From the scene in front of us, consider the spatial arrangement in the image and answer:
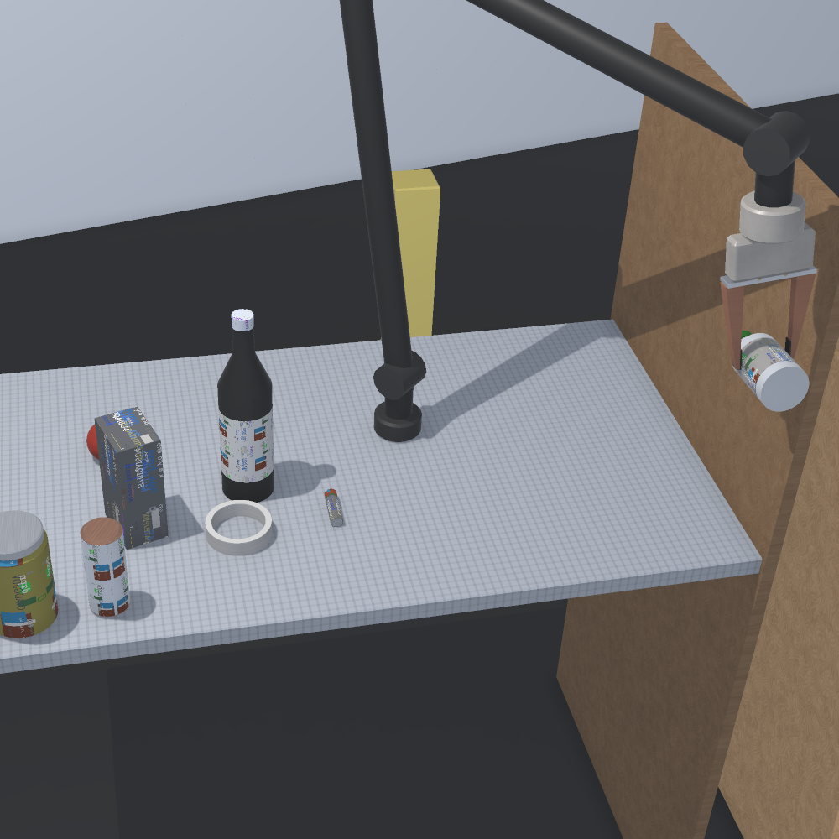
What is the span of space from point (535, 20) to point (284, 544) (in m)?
0.79

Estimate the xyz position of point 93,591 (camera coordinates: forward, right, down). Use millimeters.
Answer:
(1822, -422, 223)

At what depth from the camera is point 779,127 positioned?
1581 mm

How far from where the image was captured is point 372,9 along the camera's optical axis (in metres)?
1.85

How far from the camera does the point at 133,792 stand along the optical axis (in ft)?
9.06

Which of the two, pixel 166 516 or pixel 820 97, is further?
pixel 820 97

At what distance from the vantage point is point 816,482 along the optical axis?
7.559ft

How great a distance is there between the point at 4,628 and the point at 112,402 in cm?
52.5

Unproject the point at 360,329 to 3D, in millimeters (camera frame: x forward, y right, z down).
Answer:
(4129, -174, -265)

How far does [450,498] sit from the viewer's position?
207.6 centimetres

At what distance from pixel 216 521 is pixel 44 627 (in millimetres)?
295

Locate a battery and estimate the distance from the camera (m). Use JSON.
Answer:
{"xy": [333, 508], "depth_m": 2.019}

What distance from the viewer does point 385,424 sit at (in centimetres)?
216.2

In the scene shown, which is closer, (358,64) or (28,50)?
(358,64)

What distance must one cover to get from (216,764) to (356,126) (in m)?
1.45

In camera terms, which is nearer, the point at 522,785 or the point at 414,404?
the point at 414,404

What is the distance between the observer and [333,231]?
4.59 meters

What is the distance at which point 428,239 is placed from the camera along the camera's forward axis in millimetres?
3244
